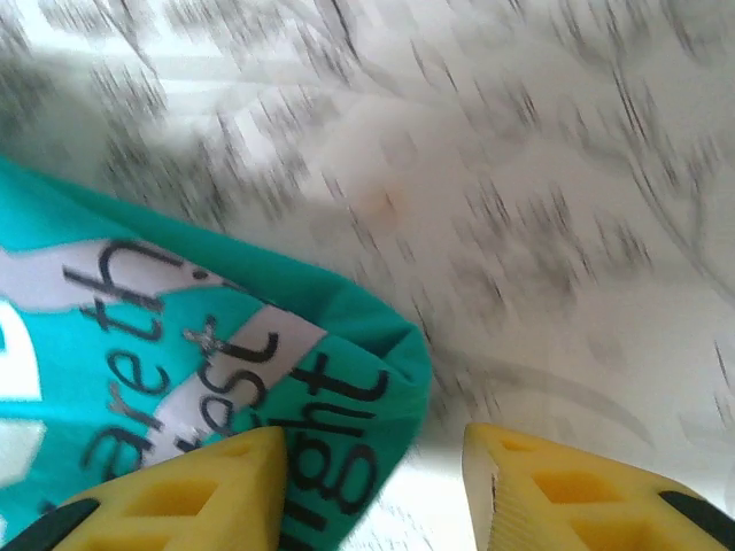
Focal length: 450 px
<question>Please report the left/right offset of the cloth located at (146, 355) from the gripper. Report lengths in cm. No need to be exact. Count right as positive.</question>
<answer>-5</answer>
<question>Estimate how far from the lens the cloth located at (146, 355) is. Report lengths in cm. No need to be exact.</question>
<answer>9</answer>
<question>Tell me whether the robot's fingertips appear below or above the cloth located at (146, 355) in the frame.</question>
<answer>below</answer>
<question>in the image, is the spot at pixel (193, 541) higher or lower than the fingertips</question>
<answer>lower</answer>
